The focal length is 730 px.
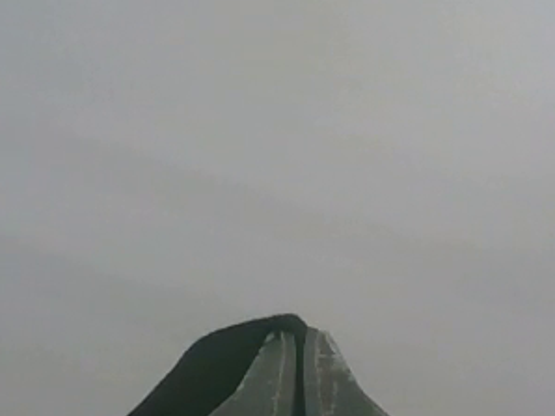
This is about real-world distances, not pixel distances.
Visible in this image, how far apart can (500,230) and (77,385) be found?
58.2 centimetres

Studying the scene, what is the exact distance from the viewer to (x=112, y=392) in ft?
3.106

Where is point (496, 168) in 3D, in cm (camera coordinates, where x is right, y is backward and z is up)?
(22.9, -75.6, 4.0)

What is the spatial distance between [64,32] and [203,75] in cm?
18.9

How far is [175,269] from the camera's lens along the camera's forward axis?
35.19 inches

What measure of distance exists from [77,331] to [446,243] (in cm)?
49.3

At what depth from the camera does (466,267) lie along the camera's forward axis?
0.777 m

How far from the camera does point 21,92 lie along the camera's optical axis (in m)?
0.930

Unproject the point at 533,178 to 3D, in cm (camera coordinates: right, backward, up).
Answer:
(26.5, -74.5, 3.0)

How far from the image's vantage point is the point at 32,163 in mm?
940

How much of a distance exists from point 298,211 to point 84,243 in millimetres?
290

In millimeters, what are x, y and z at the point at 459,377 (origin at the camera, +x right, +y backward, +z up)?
(203, -792, -189)

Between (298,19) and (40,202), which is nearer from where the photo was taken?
(298,19)

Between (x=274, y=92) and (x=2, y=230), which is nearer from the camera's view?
(x=274, y=92)

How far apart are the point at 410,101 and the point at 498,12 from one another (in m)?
0.123

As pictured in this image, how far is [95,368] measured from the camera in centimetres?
95.1

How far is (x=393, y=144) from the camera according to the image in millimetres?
788

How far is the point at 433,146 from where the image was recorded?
0.774m

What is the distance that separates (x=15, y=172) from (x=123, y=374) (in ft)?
0.964

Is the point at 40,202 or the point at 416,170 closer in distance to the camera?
the point at 416,170

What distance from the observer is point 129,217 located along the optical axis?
2.970 ft
